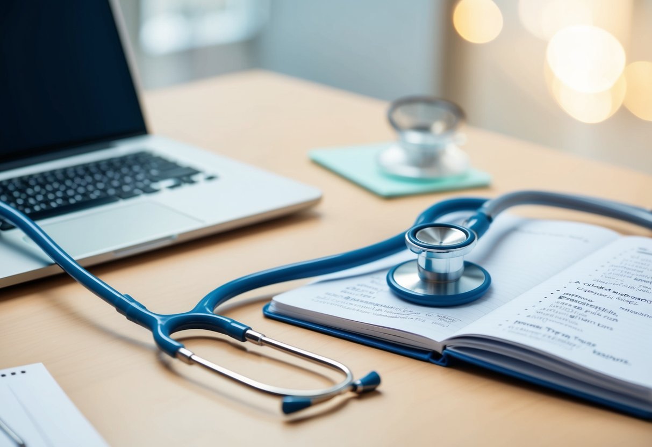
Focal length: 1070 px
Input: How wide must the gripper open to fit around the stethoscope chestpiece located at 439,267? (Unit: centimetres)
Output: 5cm.
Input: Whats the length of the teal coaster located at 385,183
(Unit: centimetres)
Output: 11cm.
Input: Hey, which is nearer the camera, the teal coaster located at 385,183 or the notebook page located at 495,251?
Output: The notebook page.
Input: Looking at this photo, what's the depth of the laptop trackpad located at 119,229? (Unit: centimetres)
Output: 56cm.
